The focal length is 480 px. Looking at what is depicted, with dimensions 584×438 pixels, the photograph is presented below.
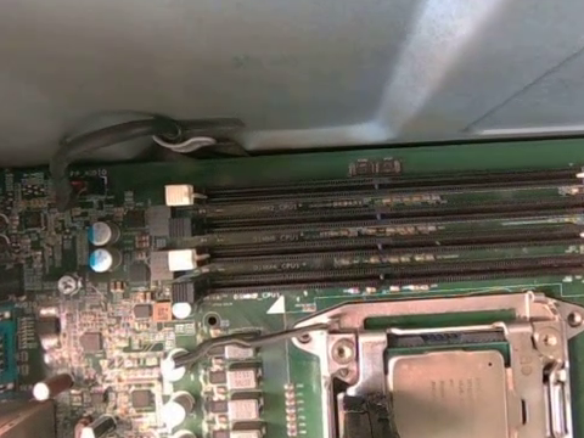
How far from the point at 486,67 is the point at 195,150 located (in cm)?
9.5

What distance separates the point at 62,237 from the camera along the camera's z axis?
0.577ft

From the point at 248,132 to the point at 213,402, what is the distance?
9.4 cm

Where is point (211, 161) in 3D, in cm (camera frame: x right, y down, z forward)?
(-2.8, -2.0, 17.1)

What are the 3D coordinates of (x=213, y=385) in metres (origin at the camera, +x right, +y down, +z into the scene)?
(-0.027, 0.058, 0.171)

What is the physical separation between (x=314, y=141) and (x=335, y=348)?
0.07 metres

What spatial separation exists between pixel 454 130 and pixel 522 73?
0.180ft

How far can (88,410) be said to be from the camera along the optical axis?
0.575 feet

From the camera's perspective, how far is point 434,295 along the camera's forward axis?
163 millimetres

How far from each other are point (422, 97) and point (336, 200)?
63mm

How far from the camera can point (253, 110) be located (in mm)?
132

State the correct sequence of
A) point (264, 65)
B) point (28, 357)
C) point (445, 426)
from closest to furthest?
point (264, 65)
point (445, 426)
point (28, 357)

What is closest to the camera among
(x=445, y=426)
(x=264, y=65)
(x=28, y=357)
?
(x=264, y=65)

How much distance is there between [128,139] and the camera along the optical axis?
0.13 meters

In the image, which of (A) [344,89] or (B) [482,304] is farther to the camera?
(B) [482,304]

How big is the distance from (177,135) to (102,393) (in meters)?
0.10

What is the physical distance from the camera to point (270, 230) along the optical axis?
168 millimetres

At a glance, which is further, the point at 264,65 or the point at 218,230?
the point at 218,230

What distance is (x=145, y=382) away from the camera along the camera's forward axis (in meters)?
0.17

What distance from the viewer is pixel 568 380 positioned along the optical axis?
15.6 centimetres

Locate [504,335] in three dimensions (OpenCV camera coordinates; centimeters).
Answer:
(7.1, 3.9, 15.6)

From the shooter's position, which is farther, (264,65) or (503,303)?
(503,303)

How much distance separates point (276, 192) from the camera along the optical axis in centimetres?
16.8
